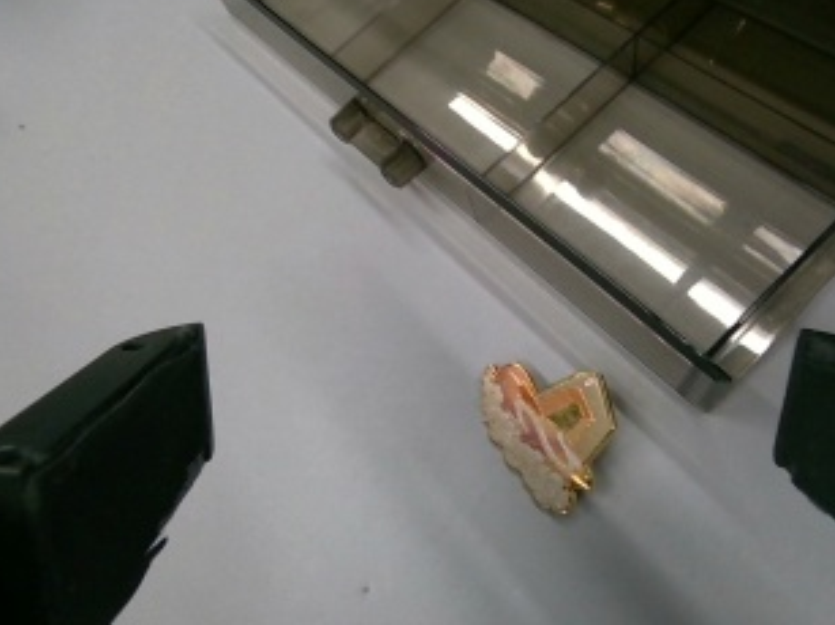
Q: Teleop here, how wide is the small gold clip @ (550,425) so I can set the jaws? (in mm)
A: It measures about 28 mm.
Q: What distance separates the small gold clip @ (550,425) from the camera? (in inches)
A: Its depth is about 5.5 in.
